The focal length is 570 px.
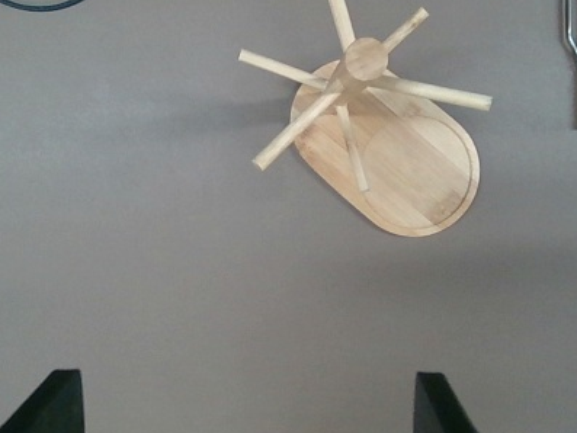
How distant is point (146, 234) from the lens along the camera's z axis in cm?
61.6

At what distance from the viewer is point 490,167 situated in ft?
1.99

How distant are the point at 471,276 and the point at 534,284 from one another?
0.228 ft

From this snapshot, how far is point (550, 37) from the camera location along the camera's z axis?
0.59 m

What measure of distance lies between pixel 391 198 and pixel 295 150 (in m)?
0.11

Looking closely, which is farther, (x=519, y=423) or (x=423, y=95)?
(x=519, y=423)

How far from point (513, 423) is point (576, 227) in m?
0.23

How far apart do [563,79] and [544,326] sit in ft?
0.89

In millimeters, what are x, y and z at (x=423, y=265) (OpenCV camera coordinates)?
(147, 53, 620)

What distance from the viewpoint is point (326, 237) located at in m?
0.62

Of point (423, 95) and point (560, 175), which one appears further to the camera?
point (560, 175)

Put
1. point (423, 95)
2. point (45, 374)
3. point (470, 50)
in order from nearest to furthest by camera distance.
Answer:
point (423, 95), point (470, 50), point (45, 374)

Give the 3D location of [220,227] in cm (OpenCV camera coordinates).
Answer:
(-7.4, 1.1, 61.5)

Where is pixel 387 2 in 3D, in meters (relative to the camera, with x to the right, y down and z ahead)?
(0.105, -0.228, 0.588)

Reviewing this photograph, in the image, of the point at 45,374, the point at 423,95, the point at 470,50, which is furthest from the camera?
the point at 45,374

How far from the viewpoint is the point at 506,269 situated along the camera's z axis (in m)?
0.62

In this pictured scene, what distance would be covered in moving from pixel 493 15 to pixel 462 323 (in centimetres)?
33.4

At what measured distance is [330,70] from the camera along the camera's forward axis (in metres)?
0.59

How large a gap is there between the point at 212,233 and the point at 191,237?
0.080 ft

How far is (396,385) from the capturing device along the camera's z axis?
63.5 cm

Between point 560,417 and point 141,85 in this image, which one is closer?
point 141,85

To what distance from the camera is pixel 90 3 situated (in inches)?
23.12

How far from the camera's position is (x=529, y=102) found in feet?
1.97
